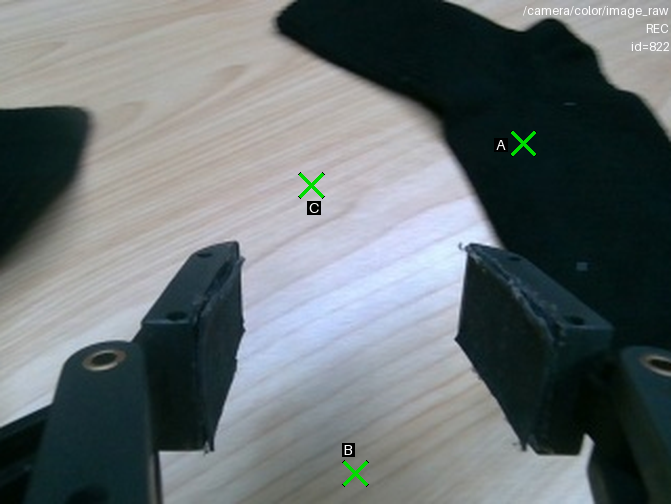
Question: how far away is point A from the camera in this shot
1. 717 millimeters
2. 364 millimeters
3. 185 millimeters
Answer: 3

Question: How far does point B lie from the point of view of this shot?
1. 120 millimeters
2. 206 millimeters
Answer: 1

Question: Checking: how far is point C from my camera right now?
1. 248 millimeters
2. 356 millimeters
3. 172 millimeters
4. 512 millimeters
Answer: 3

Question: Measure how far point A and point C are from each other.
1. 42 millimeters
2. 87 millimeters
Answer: 2

